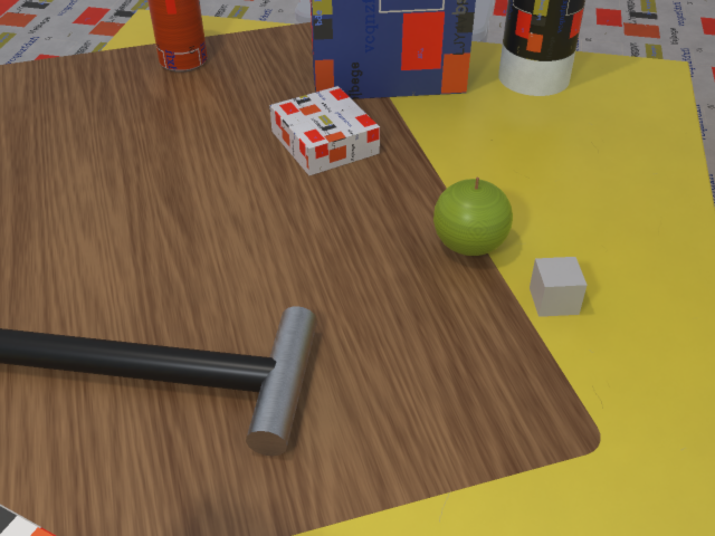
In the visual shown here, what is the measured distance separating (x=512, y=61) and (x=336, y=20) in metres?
0.190

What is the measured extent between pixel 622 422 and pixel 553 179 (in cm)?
27.2

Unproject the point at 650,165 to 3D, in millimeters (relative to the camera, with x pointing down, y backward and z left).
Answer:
(-96, -758, -274)

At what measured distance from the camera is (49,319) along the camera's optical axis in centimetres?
61.4

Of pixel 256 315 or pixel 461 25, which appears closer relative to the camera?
pixel 256 315

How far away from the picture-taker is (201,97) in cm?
84.8

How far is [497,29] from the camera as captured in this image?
2.765m

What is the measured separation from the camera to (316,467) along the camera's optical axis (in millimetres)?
518

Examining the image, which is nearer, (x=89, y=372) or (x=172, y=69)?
(x=89, y=372)

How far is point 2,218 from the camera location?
27.66 inches

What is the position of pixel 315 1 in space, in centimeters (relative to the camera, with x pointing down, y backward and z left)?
(-25.3, -76.9, 4.0)

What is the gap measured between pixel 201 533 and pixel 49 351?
17.4 centimetres

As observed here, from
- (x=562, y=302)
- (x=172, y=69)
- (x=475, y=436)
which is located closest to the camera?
(x=475, y=436)

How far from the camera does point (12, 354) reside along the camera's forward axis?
0.563 m

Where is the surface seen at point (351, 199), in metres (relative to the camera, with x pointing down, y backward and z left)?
(-0.061, -0.721, 0.005)

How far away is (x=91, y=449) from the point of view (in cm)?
52.8

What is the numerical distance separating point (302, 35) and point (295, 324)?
49.0 centimetres

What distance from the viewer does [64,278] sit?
25.47 inches

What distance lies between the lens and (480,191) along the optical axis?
2.079 feet

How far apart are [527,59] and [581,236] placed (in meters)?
0.234

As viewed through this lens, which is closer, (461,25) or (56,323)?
(56,323)

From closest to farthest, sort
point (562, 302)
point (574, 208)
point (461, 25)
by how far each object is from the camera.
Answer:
point (562, 302)
point (574, 208)
point (461, 25)

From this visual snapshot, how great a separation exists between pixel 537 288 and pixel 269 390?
0.723 ft
